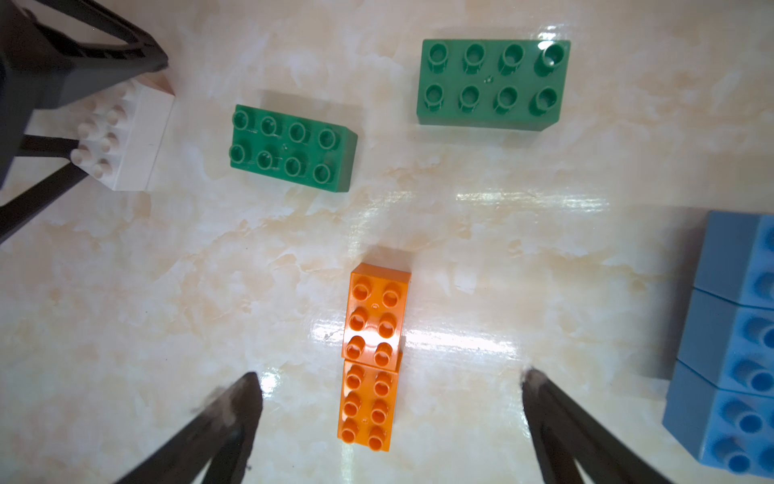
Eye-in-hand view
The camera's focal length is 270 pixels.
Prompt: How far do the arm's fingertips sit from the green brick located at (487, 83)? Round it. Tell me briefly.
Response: It's 13 cm.

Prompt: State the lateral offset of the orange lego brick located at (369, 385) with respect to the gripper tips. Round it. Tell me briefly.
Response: My estimate is 1 cm to the left.

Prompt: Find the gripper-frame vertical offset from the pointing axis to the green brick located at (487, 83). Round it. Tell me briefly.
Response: You'd move 9 cm up.

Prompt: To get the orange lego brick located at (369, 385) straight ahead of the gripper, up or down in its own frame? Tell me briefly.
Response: The gripper should go down.

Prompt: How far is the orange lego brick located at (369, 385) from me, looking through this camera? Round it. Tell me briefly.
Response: Roughly 15 cm.

